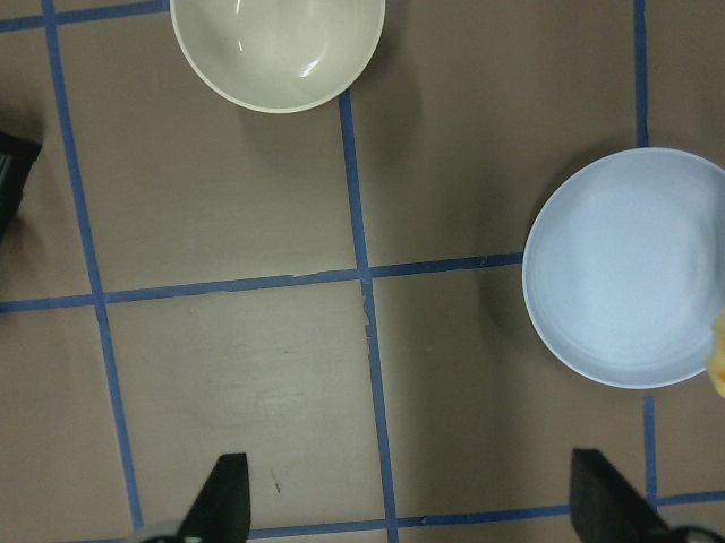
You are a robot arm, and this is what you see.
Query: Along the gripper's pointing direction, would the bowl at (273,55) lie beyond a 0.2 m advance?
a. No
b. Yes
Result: b
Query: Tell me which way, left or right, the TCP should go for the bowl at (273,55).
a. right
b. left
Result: b
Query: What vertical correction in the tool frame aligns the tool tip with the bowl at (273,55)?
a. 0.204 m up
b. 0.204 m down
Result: a
